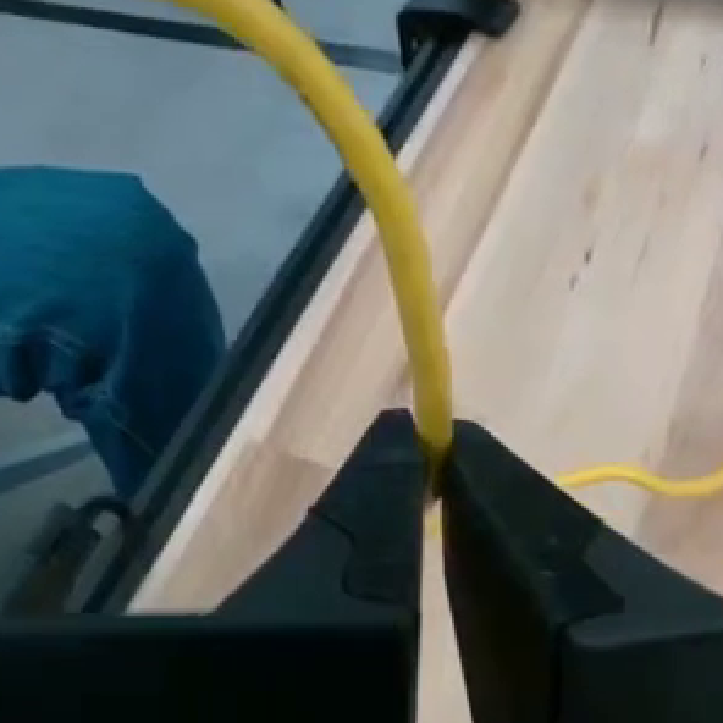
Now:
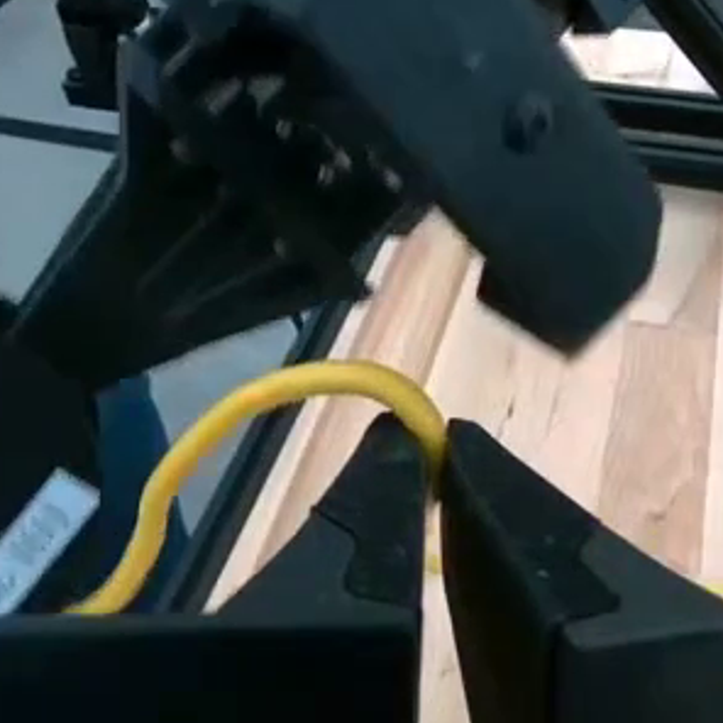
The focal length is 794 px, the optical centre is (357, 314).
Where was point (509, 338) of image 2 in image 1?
[592, 175]
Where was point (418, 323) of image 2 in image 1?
[481, 165]
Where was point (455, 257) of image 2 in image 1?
[534, 86]
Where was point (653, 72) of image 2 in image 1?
out of view
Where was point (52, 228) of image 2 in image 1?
[129, 119]
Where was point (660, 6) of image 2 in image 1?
out of view
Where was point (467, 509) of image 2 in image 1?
on the gripper
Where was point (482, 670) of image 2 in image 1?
on the gripper
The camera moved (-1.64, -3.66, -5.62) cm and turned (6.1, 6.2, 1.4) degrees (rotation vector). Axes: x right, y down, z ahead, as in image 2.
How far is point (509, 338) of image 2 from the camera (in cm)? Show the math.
Same point in image 1: (592, 175)
Lens distortion: small
Without the rotation = (592, 175) rotated by (-6.1, -6.2, -1.4) degrees = (496, 259)
Shift in y = 259 - 338 = -79 px
Pixels from centre = 259 - 314 = -55 px
Depth = (focal length * move down - pixels from centre * move ahead) / shift = (794 * (-3.66) - (-55) * (-5.62)) / (-79) = (-2906.04 - 309.1) / (-79) = -3215.14 / (-79) = 40.7 cm
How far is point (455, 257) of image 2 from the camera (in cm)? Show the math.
Same point in image 1: (534, 86)
Lens distortion: small
Without the rotation = (534, 86) rotated by (-6.1, -6.2, -1.4) degrees = (438, 175)
Shift in y = 175 - 257 = -82 px
Pixels from centre = 175 - 314 = -139 px
Depth = (focal length * move down - pixels from centre * move ahead) / shift = (794 * (-3.66) - (-139) * (-5.62)) / (-82) = (-2906.04 - 781.18) / (-82) = -3687.22 / (-82) = 45.0 cm
